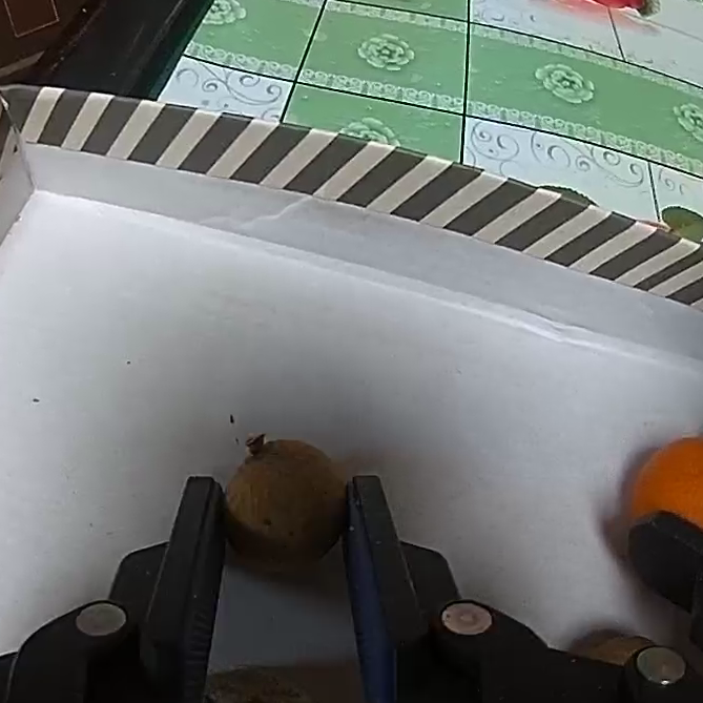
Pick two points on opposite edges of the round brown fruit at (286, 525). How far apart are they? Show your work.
True size ≈ 2.5 cm
Edges: (286, 439), (286, 573)
Apparent size = 573 − 439 = 134 px
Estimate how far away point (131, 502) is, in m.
0.128
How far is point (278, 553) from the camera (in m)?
0.110
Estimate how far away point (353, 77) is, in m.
0.211
